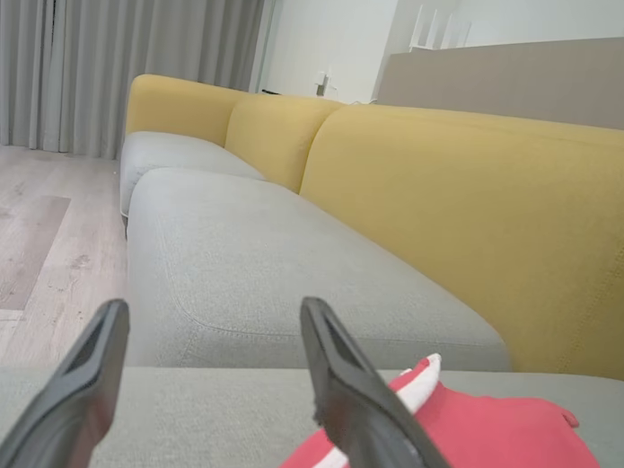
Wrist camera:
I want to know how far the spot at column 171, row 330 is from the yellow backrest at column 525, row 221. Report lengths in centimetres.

62.7 centimetres

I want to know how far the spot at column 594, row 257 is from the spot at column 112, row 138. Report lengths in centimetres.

322.9 centimetres

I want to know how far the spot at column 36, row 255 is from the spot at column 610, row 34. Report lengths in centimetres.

180.9 centimetres

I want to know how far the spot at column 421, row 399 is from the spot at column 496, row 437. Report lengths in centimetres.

5.6 centimetres

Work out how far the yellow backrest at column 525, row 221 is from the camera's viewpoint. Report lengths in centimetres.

I'd estimate 84.2 centimetres.

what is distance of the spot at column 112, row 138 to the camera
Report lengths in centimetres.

321.7 centimetres, roughly.

